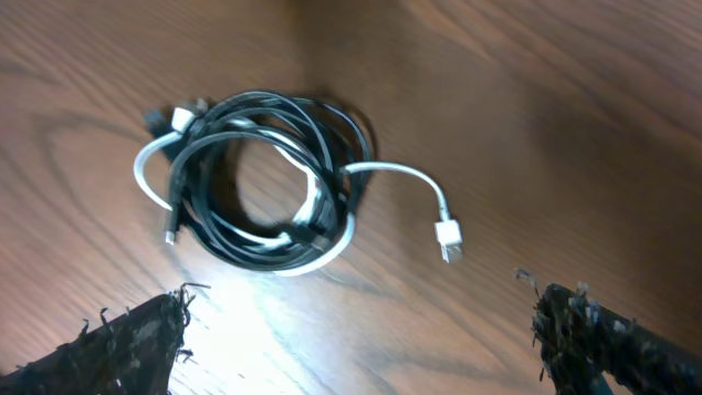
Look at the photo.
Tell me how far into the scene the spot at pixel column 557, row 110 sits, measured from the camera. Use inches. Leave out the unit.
9.9
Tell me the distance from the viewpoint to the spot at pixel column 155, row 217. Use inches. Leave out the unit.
10.2
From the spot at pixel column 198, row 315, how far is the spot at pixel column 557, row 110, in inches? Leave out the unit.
11.4
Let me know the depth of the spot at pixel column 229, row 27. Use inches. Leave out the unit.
10.6
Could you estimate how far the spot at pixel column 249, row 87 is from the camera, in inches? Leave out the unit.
10.4
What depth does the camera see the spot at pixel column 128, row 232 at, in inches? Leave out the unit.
10.2
